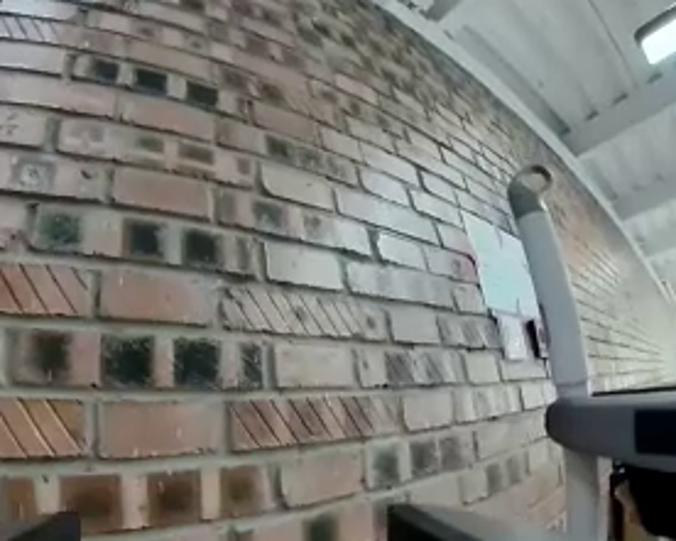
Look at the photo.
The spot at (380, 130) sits 28.1 inches from the camera.
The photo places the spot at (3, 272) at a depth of 9.1 inches.
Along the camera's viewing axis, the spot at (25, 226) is 10.1 inches out.
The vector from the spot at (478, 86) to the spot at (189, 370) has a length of 58.5 inches.
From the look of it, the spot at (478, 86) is 54.3 inches from the camera.
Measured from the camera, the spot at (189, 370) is 12.2 inches away.
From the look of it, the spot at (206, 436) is 11.7 inches from the camera.
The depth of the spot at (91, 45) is 15.1 inches.
